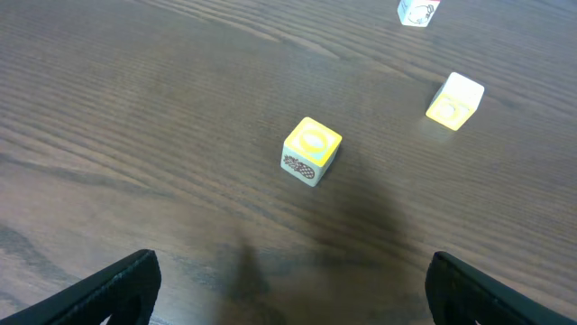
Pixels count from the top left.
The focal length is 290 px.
I need the width of the yellow block at column 313, row 140. (in millimetres) Roughly is fine. Just the number.
29

Please report the distance between the lens and the yellow block at column 313, row 140. (in millimetres) Roughly is fine. Just the number.
193

